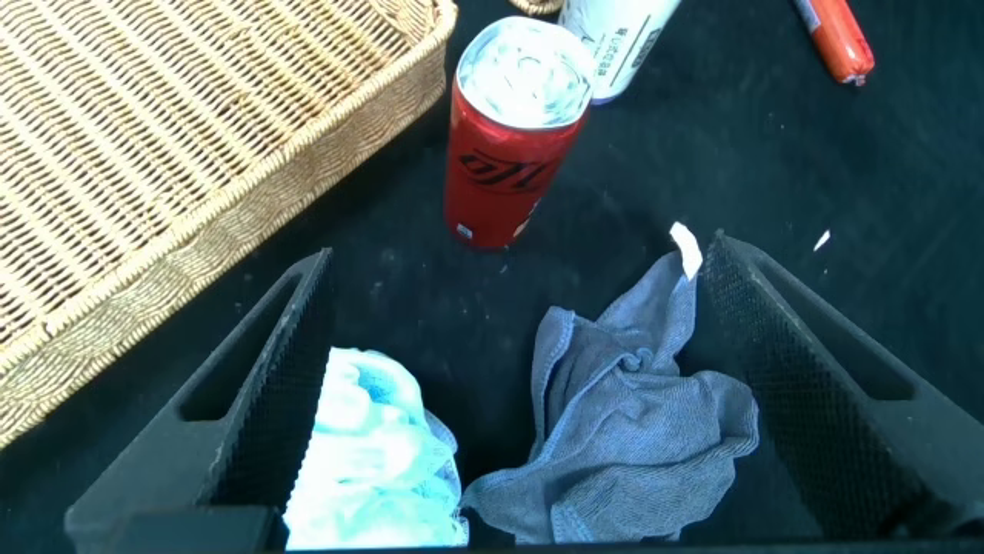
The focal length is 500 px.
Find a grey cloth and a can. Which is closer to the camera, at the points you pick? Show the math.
Grey cloth: at (648, 430), depth ≈ 26.0 cm
Can: at (520, 86), depth ≈ 19.1 cm
Compare the depths: 19.1 < 26.0
Closer: can
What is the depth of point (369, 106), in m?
0.280
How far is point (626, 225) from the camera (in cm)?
34.0
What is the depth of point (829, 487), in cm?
7.9
